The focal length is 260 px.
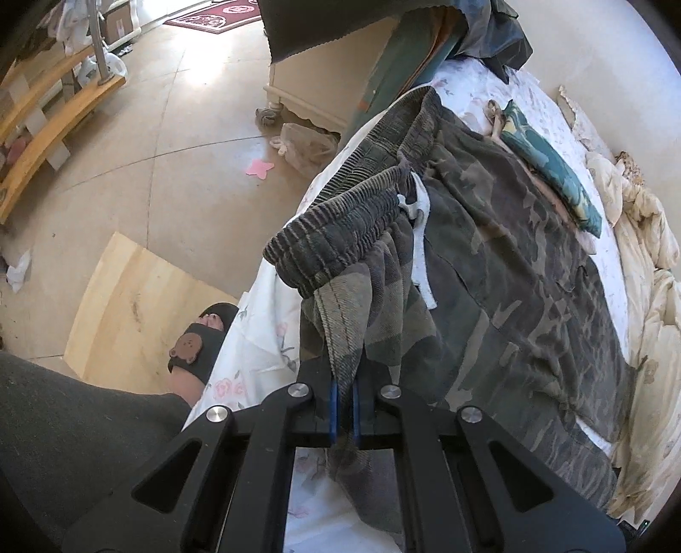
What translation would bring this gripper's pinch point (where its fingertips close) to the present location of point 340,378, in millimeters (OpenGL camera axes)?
(0, -1, 45)

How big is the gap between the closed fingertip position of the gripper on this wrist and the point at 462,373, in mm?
142

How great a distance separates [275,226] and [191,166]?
34.9 cm

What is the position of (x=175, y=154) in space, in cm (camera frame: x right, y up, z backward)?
(-53.9, 38.9, -65.4)

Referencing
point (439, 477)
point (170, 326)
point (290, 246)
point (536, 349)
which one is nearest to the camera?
point (439, 477)

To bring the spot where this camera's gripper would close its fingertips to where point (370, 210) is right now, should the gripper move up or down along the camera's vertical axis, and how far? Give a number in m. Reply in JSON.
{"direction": "up", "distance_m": 0.070}

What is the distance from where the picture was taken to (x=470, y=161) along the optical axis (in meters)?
0.271

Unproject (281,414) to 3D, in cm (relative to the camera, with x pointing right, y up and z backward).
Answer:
(-1.7, -3.9, -6.4)

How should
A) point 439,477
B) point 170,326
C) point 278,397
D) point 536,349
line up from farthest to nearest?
point 170,326
point 536,349
point 278,397
point 439,477

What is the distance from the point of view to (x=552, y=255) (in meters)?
0.324

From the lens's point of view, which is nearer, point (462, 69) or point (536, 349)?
point (536, 349)

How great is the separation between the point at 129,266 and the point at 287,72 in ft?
2.164

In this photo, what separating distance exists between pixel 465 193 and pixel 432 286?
0.117m

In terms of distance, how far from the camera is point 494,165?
0.288 metres

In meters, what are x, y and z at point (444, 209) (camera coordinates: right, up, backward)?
(0.099, 0.063, -0.235)

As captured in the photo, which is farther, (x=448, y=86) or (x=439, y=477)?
(x=448, y=86)

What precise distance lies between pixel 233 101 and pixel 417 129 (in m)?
0.866

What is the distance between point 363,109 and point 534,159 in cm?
29.4

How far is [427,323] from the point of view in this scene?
0.658ft

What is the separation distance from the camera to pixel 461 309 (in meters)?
0.227

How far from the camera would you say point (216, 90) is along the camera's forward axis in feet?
2.497

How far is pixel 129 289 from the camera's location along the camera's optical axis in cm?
41.6

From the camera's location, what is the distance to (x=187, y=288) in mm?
456

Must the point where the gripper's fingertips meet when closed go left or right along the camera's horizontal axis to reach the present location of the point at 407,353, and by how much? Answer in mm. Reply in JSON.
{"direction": "right", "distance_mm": 51}

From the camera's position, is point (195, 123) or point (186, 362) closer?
point (186, 362)

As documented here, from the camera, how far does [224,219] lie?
647 millimetres

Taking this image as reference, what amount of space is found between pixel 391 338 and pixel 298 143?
2.270 ft
